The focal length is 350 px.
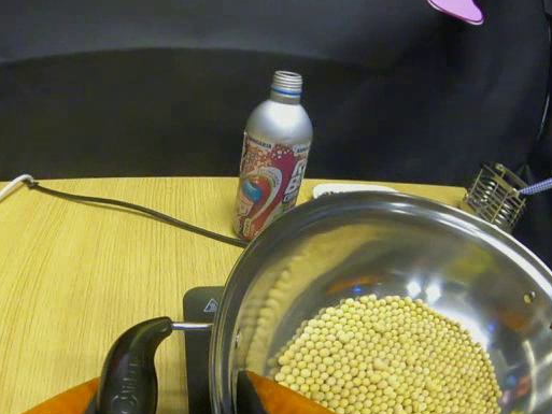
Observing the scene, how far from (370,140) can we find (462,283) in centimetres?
42.7

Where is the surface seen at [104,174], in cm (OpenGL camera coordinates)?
(-26.9, 6.4, -49.8)

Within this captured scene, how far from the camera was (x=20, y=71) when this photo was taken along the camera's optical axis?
14.33 inches

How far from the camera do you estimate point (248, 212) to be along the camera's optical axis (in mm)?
325

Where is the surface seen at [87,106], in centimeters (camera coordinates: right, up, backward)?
(-26.6, 17.7, -43.5)

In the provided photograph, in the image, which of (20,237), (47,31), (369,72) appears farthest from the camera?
(369,72)

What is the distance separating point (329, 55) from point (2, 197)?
535 millimetres

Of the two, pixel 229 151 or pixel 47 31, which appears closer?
pixel 47 31

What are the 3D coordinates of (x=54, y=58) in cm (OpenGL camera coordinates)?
(-29.6, 25.6, -37.7)

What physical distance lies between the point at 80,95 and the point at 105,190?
7.52 inches

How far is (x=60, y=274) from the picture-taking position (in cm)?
25.6

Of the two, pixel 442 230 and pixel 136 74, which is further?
pixel 136 74

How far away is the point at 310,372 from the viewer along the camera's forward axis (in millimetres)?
177

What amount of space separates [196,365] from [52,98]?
0.457 m

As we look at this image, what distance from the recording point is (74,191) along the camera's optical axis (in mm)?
362

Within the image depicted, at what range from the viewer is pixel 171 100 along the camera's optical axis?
476 millimetres

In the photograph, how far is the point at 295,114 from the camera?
274mm

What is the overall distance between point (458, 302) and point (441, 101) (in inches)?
20.57

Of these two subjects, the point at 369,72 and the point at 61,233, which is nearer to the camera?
the point at 61,233

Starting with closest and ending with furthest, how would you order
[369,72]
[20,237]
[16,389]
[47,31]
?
1. [16,389]
2. [20,237]
3. [47,31]
4. [369,72]

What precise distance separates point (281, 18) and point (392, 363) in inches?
20.24

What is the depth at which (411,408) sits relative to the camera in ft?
0.525

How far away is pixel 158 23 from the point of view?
1.343ft
